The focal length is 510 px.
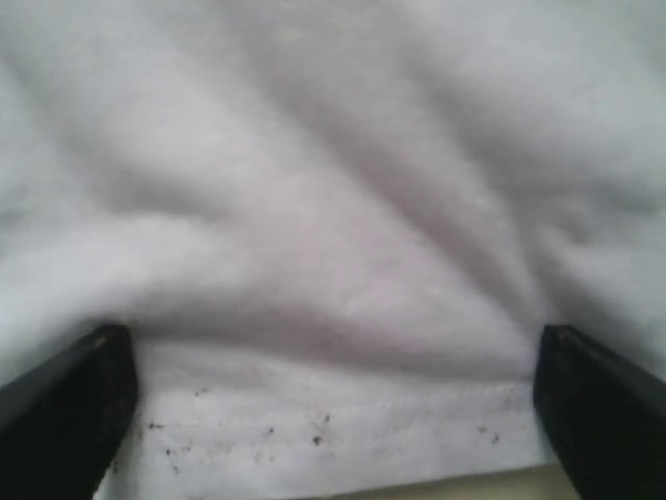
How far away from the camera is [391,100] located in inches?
4.10

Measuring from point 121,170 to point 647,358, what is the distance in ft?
0.40

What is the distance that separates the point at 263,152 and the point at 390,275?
0.04 m

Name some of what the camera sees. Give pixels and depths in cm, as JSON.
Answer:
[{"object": "speckled hem", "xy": [333, 426], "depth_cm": 11.7}]

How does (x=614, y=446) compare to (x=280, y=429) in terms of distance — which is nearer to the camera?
(x=614, y=446)

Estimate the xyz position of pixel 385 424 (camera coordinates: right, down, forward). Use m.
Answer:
(0.012, 0.045, 0.118)

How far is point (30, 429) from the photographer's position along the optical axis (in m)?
0.08

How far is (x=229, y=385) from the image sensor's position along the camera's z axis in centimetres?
11.7

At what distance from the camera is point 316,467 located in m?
0.12

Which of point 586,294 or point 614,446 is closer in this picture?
point 614,446

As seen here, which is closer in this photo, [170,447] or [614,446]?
[614,446]

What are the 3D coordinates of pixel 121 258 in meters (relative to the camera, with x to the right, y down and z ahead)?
(-0.044, 0.007, 0.108)

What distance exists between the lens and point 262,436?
117mm

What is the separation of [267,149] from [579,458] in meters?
0.09

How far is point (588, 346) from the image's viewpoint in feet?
0.34

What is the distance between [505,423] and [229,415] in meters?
0.06

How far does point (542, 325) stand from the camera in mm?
114

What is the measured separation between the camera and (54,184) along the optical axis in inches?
4.26
